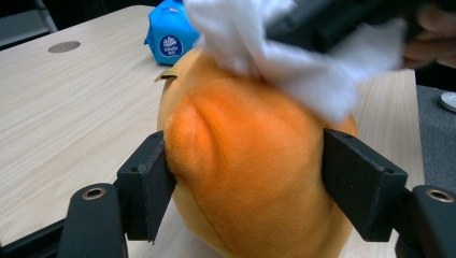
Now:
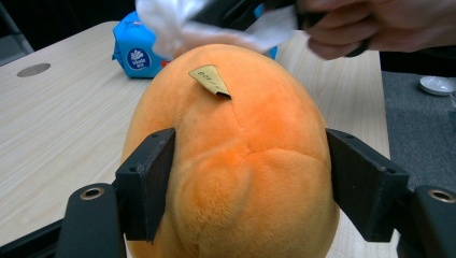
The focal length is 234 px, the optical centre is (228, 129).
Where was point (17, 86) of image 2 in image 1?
[49, 61]
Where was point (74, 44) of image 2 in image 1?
[103, 25]
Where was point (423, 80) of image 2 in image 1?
[444, 95]
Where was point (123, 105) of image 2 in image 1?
[152, 91]
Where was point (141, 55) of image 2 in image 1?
[174, 42]
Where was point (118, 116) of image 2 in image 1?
[148, 101]
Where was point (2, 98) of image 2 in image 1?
[35, 71]
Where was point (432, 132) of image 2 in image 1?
[448, 150]
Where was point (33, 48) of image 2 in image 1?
[57, 27]
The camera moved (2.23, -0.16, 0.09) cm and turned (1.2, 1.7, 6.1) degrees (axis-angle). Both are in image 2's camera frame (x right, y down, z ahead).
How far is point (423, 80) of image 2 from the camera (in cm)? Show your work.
In image 1: (444, 95)
Lens distortion: small
With the camera's turn undone = (444, 95) rotated by (-1.2, -1.7, -6.1) degrees = (426, 79)
Disparity in x = 426 − 423 = 3 px, too small to triangulate
Depth by eye ≈ 128.3 cm
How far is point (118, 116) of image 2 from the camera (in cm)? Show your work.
In image 1: (148, 101)
Lens distortion: small
With the camera's turn undone = (148, 101) rotated by (-1.2, -1.7, -6.1) degrees = (138, 115)
Disparity in x = 138 − 118 = 20 px
Pixels from centre = 138 − 228 = -90 px
Depth = (focal length × move right − pixels from centre × move ahead) ÷ disparity = (234 × 2.23 − (-90) × 0.09) ÷ 20 = (521.82 − (-8.1)) ÷ 20 = 529.92 ÷ 20 = 26.5 cm
